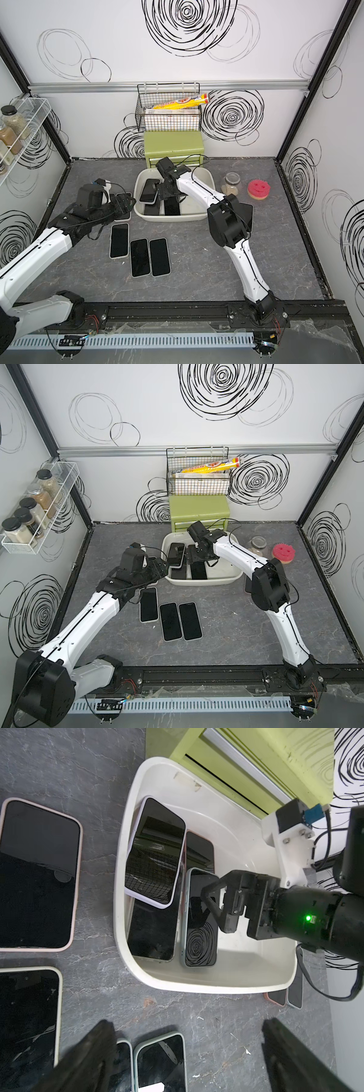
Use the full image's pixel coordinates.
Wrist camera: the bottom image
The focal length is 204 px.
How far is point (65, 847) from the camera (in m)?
0.24
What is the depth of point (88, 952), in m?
0.24
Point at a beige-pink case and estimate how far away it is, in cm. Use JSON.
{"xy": [30, 872], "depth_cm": 21.4}
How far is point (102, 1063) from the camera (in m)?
0.08
